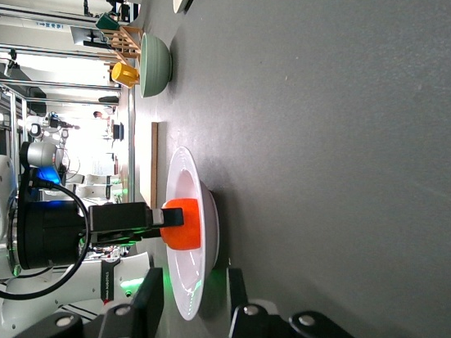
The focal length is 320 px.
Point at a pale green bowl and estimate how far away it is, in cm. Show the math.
Location: (155, 60)
Edge pixels: (155, 37), (155, 94)
Size in the image = 94 - 37 = 57 px
True size ≈ 11.3 cm
Depth = focal length × true size / size in the image = 320 × 11.3 / 57 = 63.4 cm
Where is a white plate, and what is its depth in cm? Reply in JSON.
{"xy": [190, 265], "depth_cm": 44.0}
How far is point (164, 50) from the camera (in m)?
0.64
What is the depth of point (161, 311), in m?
0.17
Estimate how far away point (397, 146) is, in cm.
14.6
